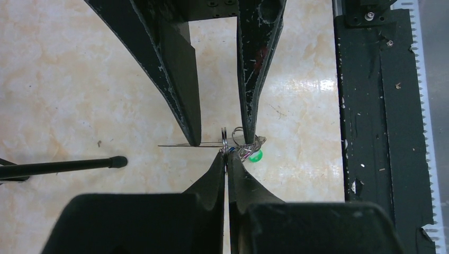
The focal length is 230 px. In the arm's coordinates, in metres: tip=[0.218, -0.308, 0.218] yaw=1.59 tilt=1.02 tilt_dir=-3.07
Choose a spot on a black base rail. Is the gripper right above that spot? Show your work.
Black base rail: at (381, 106)
Spot straight below the gripper: (239, 159)
Gap right in the image: about 0.220 m
Gap up in the image: about 0.081 m
Image right, in the arm's axes = (cos(yaw), sin(yaw)) = (cos(1.59), sin(1.59)) = (-0.019, 1.000)
Image up, in the arm's axes = (-sin(yaw), cos(yaw)) = (-1.000, -0.019)
Move = gap right * image right + gap up * image up = 0.220 * (-0.019, 1.000) + 0.081 * (-1.000, -0.019) = (-0.085, 0.218) m
Target = tip + move = (0.218, -0.308) + (-0.085, 0.218) = (0.133, -0.090) m
Distance to move = sqrt((-0.085)^2 + 0.218^2) = 0.234 m
Lined up (within 0.02 m)? 0.234 >= 0.02, so no
